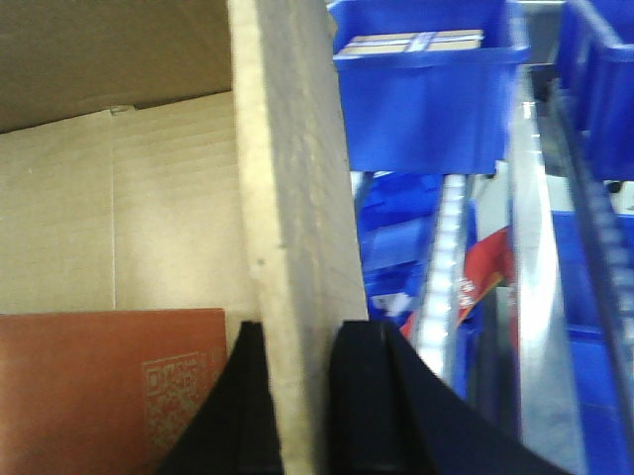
**Question:** Which is further into the scene, the point at (426, 303) or the point at (599, 186)?
[A] the point at (426, 303)
[B] the point at (599, 186)
**Answer:** B

**Question:** Estimate how far from the lens the point at (330, 278) is.
[A] 25 cm
[B] 54 cm
[C] 12 cm
**Answer:** C

**Question:** farther from camera: the point at (293, 346) than the point at (344, 38)?
[A] No
[B] Yes
**Answer:** A

